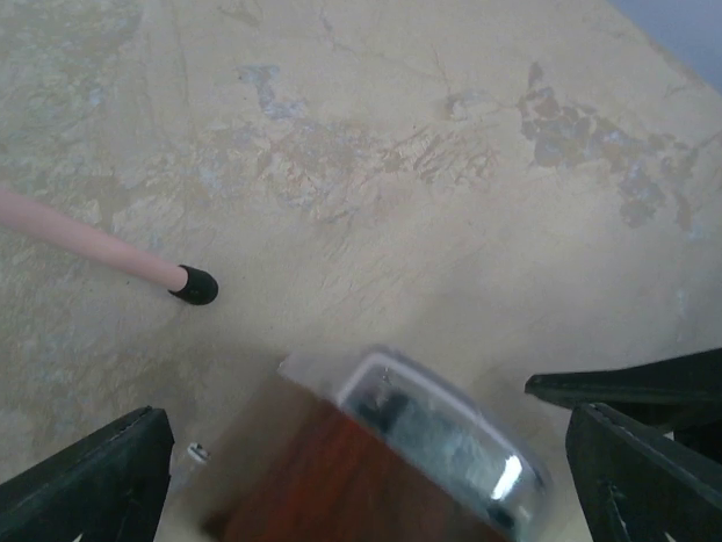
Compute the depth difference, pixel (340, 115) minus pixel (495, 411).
around 6.6 centimetres

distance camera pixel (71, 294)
around 25.2 centimetres

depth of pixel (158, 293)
around 26.2 centimetres

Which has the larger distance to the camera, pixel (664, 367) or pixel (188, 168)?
pixel (188, 168)

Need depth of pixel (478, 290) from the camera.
around 30.5 centimetres

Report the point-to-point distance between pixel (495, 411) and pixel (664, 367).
around 12.2 centimetres

